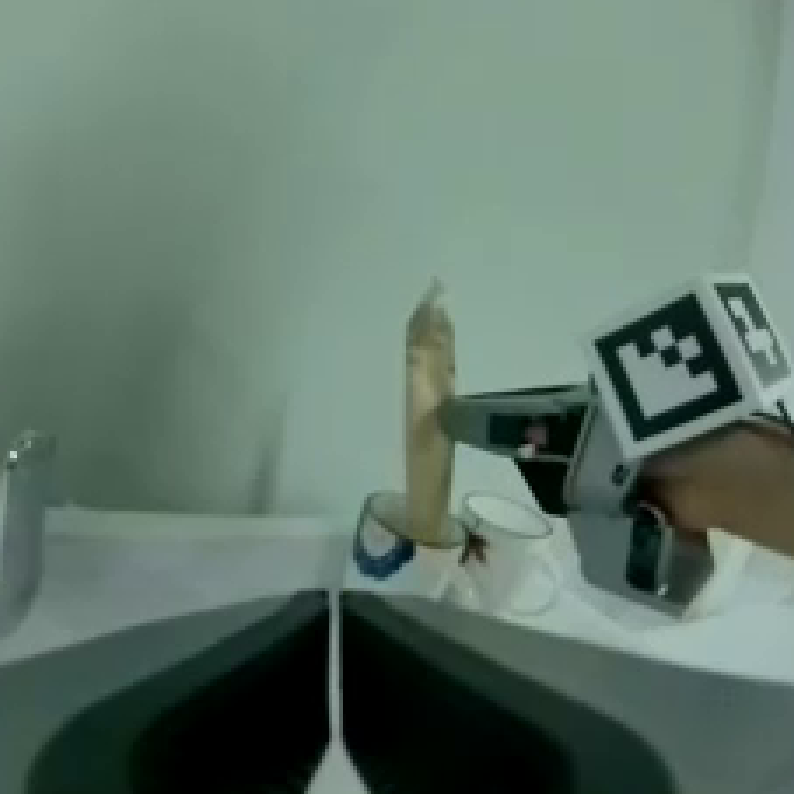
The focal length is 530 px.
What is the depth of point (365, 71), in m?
0.490
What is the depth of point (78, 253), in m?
0.400
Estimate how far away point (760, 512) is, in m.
0.211
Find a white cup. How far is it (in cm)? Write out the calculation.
Pixel: (393, 561)
Edges: (354, 536), (460, 558)
Size in the image = sqrt((460 - 354)**2 + (558 - 536)**2) = 108 px
Actual size ~ 7.3 cm
Distance = focal length * actual size / size in the image = 530 * 7.3 / 108 = 35.8 cm
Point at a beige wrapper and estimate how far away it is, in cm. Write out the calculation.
Pixel: (431, 369)
Edges: (430, 292), (430, 536)
Size in the image = 536 - 292 = 244 px
Actual size ~ 16.6 cm
Distance = focal length * actual size / size in the image = 530 * 16.6 / 244 = 36.1 cm
